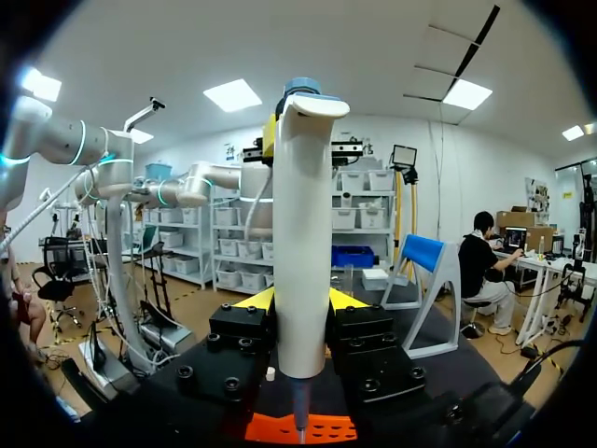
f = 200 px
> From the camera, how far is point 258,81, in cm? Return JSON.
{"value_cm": 188.4}
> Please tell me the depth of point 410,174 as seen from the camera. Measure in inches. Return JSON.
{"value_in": 79.8}
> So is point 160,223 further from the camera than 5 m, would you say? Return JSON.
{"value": false}
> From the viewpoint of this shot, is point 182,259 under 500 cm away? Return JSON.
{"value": true}
